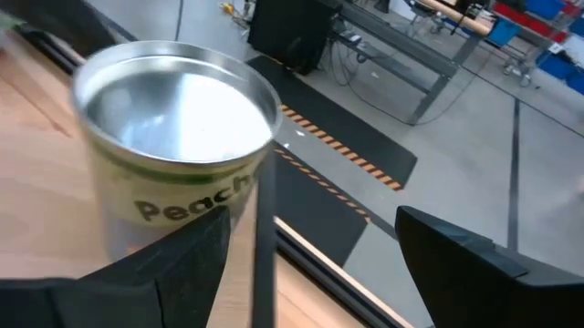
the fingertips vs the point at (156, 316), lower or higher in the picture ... higher
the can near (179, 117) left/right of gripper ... left
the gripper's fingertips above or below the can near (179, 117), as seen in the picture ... below
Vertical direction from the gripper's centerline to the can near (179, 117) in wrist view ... up
